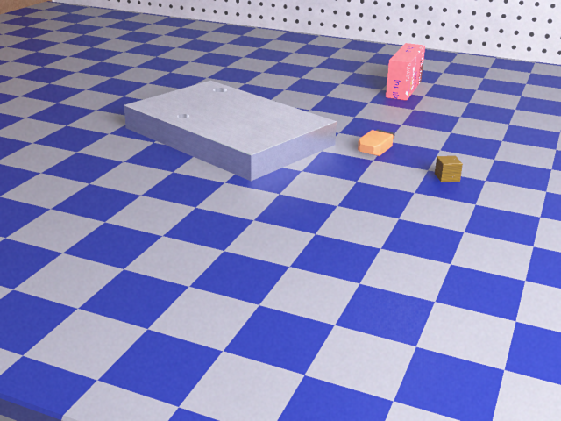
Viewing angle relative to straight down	62 degrees
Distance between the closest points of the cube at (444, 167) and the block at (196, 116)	12 centimetres
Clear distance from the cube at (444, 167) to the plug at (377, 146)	6 centimetres
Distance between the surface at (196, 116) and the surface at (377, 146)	19 centimetres
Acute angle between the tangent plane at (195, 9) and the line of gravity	0 degrees
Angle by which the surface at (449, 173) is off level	90 degrees
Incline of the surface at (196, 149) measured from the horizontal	90 degrees
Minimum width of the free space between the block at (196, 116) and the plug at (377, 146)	3 centimetres
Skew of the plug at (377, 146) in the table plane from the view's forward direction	31 degrees
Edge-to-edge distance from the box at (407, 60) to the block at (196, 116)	17 centimetres
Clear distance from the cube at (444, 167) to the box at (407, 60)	22 centimetres
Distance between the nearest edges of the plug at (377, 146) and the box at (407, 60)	14 centimetres
